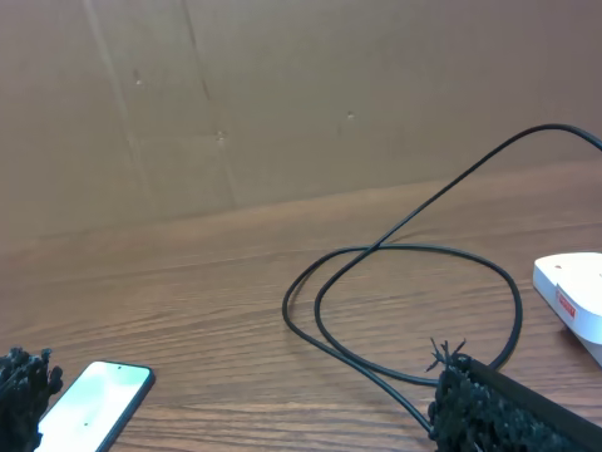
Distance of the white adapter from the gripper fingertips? 11.1 in.
